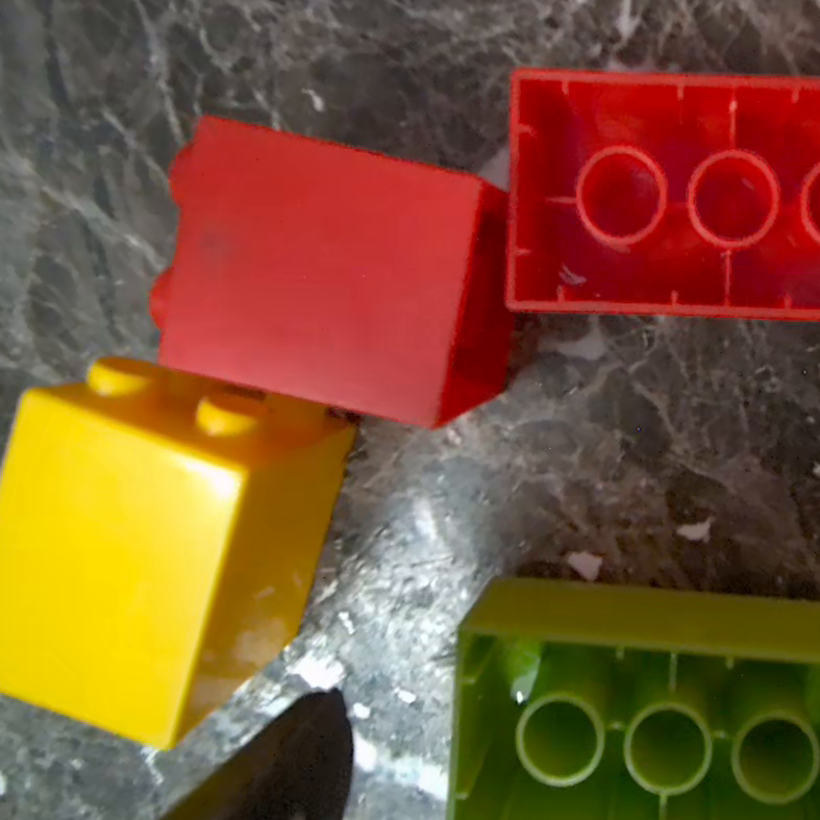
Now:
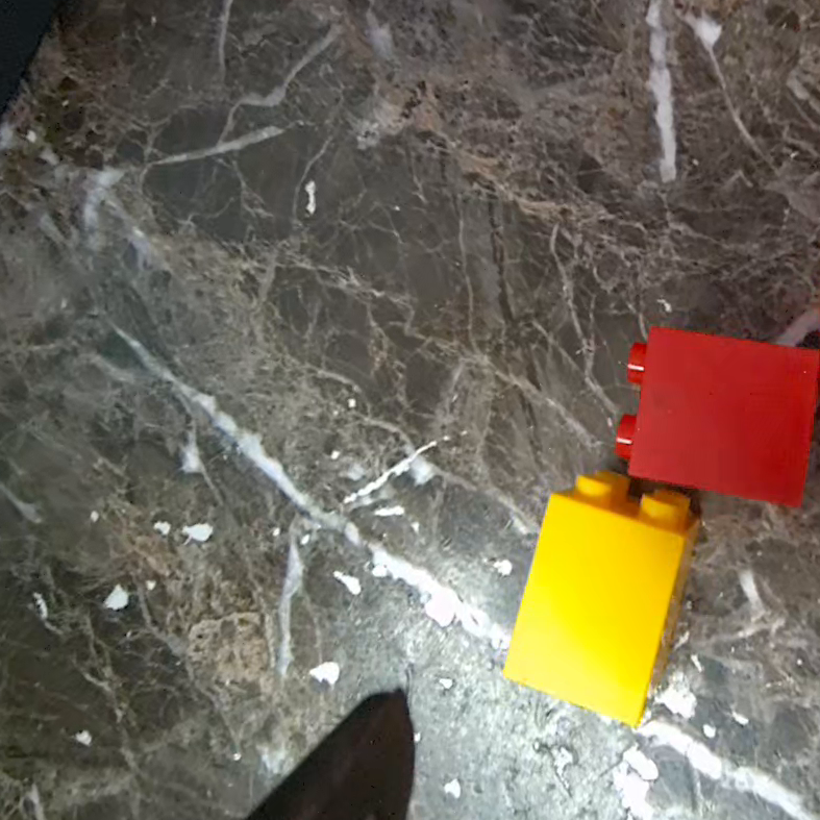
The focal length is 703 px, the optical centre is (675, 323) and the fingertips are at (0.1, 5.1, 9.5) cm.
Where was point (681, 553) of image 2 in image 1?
[261, 488]
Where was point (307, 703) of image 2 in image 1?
out of view
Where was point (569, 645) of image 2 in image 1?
[54, 630]
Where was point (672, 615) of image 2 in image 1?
[228, 584]
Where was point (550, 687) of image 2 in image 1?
[30, 689]
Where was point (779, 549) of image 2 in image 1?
[470, 472]
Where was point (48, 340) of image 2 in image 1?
out of view
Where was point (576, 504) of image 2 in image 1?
[73, 411]
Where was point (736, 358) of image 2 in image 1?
[344, 185]
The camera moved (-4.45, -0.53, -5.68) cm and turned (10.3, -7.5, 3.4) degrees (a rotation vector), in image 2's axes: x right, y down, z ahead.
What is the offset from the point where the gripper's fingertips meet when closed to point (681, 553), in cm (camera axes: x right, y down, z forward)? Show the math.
In image 1: (261, 488)
Lens distortion: small
With the camera's turn undone = (261, 488) rotated by (-10.3, 7.5, -3.4) degrees = (370, 635)
Parallax in x = 370 - 681 = -311 px
Pixels from centre = 370 - 675 = -305 px
Depth = (focal length · move right - pixels from centre · move ahead) / parallax = (703 · (-4.45) - (-305) · (-5.68)) / (-311) = (-3128.35 - 1732.4) / (-311) = -4860.75 / (-311) = 15.6 cm
Right of the camera ≈ 0.1 cm
Down from the camera ≈ 4.8 cm
Offset = (right, down, depth) - fingertips = (0.1, 4.8, 15.6) - (0.1, 5.1, 9.5) = (0.0, -0.3, 6.1) cm
Is that point where the fingertips would close? no
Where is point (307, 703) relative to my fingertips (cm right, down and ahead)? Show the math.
In image 1: out of view, so can't triangulate
Estimated depth ≈ 19.1 cm
Right of the camera ≈ -10.0 cm
Down from the camera ≈ 9.6 cm
Offset = (right, down, depth) - fingertips = (-10.0, 9.6, 19.1) - (0.1, 5.1, 9.5) = (-10.1, 4.5, 9.6) cm
Is that point where the fingertips would close? no
